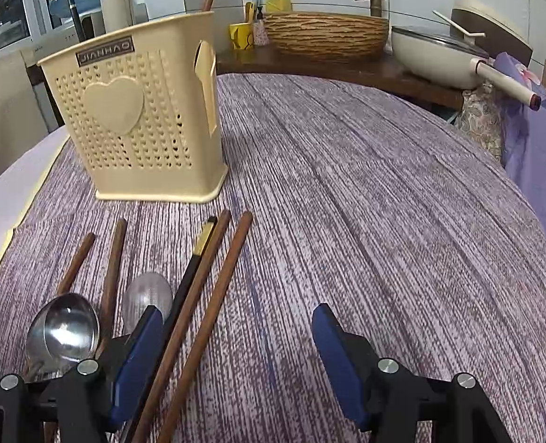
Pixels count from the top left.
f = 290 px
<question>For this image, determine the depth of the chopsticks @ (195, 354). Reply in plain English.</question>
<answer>From the viewpoint of this photo, the chopsticks @ (195, 354) is 5.6 inches away.</answer>
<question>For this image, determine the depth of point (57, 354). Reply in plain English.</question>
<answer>From the viewpoint of this photo, point (57, 354) is 4.8 inches away.</answer>
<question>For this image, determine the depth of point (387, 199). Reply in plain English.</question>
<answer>From the viewpoint of this photo, point (387, 199) is 9.6 inches away.</answer>
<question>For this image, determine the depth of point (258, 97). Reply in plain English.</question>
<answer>From the viewpoint of this photo, point (258, 97) is 17.8 inches away.</answer>
